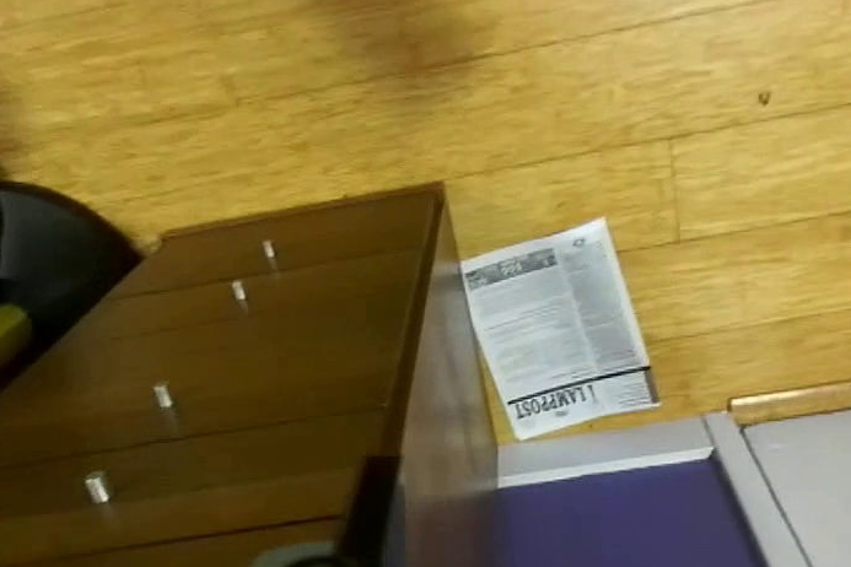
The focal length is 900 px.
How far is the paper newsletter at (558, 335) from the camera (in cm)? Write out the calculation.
True size ≈ 27.9 cm
Edges: (529, 242), (585, 422)
Apparent size = √((585 − 529)² + (422 − 242)²) = 189 px
Depth = focal length × true size / apparent size = 900 × 27.9 / 189 = 132.9 cm
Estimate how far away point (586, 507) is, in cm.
120.6
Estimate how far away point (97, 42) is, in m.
1.090
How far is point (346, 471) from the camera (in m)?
0.536
